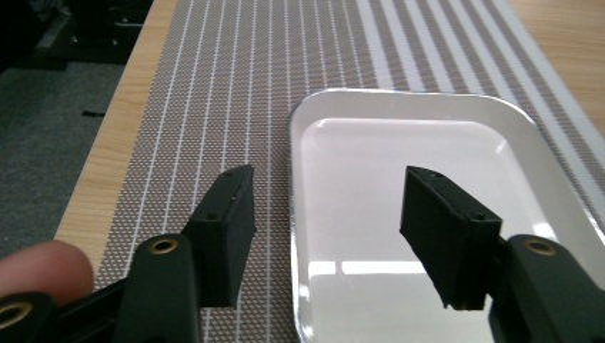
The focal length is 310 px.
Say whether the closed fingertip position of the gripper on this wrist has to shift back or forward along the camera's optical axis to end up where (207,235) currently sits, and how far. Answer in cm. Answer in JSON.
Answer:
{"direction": "back", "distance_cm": 4.4}

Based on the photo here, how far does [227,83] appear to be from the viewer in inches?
8.08

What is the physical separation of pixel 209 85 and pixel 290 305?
0.475 feet

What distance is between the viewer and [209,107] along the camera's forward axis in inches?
7.59

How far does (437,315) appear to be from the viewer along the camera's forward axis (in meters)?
0.141

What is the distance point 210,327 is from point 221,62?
0.167m

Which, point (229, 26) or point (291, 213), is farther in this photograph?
point (229, 26)

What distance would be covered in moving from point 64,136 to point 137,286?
3.643ft

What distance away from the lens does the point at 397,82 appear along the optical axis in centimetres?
22.1

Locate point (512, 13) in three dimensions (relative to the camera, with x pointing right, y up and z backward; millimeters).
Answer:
(195, 147, -285)

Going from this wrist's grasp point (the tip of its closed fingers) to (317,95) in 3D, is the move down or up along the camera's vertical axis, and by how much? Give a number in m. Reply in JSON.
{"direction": "up", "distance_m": 0.052}

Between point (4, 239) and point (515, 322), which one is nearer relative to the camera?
point (515, 322)

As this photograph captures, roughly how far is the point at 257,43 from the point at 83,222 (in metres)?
0.161

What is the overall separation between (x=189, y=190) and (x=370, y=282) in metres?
0.102

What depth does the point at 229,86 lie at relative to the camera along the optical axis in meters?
0.204

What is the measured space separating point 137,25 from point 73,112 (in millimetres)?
439

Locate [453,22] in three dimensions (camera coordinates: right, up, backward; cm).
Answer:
(13.1, 13.0, -26.8)

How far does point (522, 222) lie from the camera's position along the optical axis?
0.171m

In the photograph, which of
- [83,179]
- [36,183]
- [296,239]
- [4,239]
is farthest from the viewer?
[36,183]

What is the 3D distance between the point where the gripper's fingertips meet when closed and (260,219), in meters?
0.057

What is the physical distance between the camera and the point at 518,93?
0.227 metres

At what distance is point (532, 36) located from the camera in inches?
10.58

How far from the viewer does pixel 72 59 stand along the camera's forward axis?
106.7 cm

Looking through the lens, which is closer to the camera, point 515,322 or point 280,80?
point 515,322

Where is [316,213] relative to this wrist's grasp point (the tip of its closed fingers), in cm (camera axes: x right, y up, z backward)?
(-0.3, -1.4, -4.8)

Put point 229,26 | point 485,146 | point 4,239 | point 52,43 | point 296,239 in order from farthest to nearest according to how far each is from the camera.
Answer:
point 52,43 → point 4,239 → point 229,26 → point 485,146 → point 296,239

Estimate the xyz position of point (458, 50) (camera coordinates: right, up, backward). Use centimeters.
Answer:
(12.6, 9.7, -24.8)
